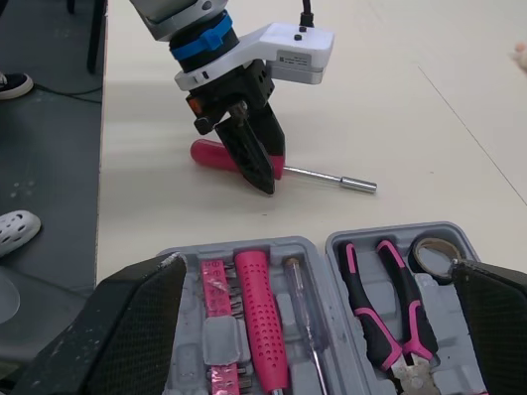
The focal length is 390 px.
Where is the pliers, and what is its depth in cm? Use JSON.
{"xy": [406, 361], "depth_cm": 25.7}
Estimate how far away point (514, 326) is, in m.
0.074
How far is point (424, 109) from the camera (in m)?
0.461
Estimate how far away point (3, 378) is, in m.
0.333
